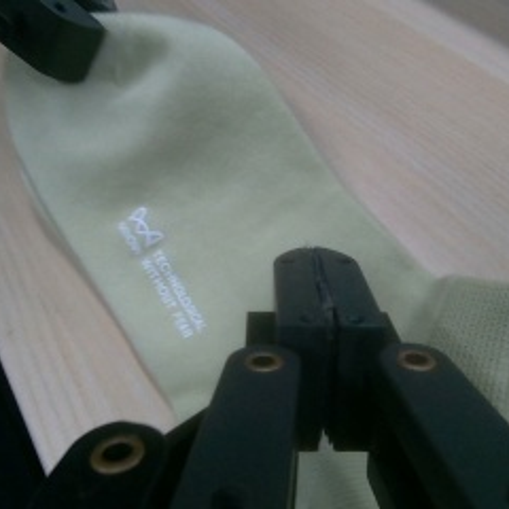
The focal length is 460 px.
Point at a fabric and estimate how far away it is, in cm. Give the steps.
Position in the image: (183, 185)
Edge pixels: (157, 382), (332, 174)
Size in pixels = √((332 − 157)² + (382 − 174)²) = 272 px
Real size ≈ 8.3 cm
Distance from the camera = focal length × real size ÷ size in pixels = 460 × 8.3 ÷ 272 = 14.0 cm
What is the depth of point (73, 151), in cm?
15.2
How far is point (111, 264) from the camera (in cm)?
14.7
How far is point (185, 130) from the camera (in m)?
0.15
